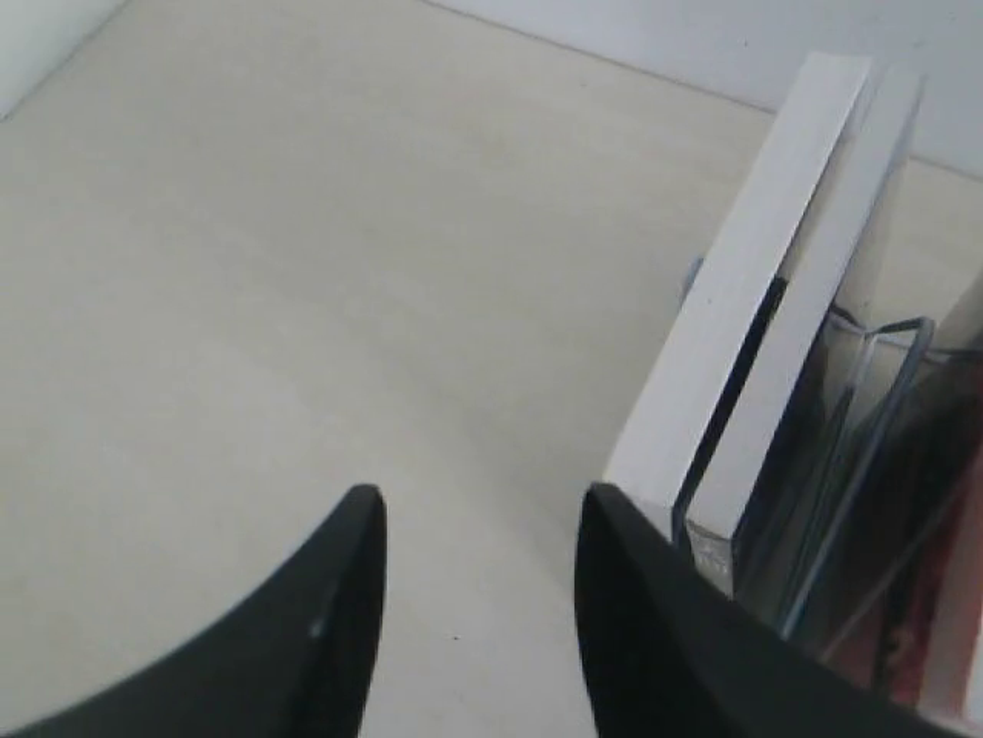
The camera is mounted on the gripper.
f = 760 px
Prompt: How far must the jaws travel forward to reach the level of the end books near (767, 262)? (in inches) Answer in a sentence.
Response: The along-axis distance from the fingertips to the end books near (767, 262) works out to 3.5 inches.

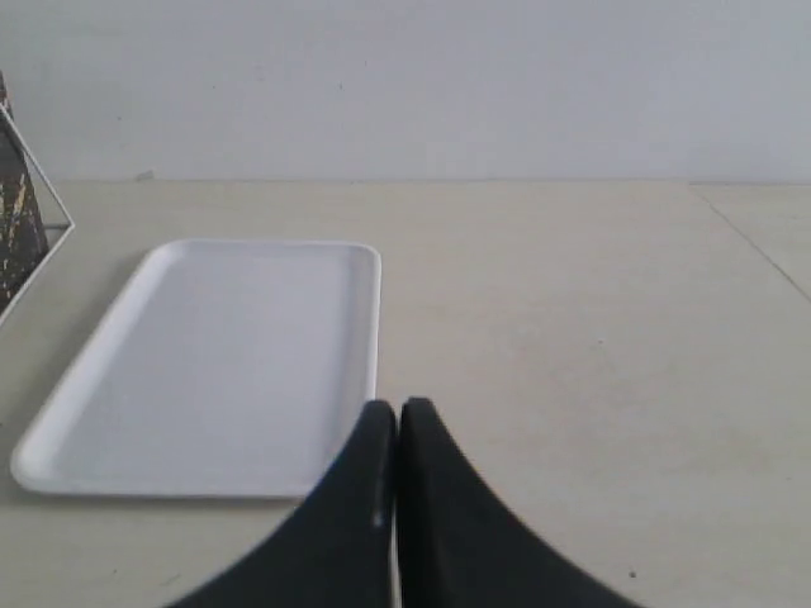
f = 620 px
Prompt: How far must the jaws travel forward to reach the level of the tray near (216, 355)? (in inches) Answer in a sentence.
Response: The along-axis distance from the fingertips to the tray near (216, 355) works out to 11.2 inches.

